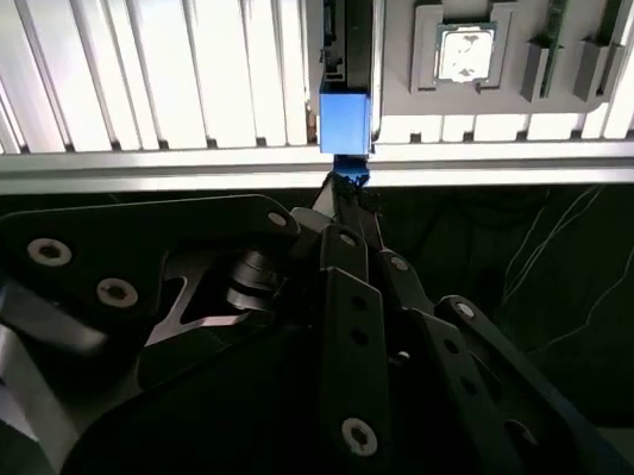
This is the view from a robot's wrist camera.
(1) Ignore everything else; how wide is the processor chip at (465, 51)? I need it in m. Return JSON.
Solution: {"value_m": 0.036}
